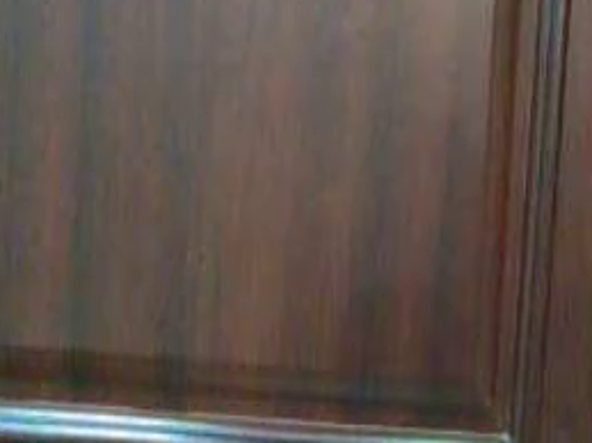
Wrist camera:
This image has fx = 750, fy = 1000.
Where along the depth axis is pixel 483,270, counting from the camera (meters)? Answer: About 0.470m
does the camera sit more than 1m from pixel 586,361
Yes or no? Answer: No
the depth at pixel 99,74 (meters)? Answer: About 0.498m
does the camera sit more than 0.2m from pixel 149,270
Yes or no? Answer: Yes
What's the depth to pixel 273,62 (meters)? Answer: About 0.486m
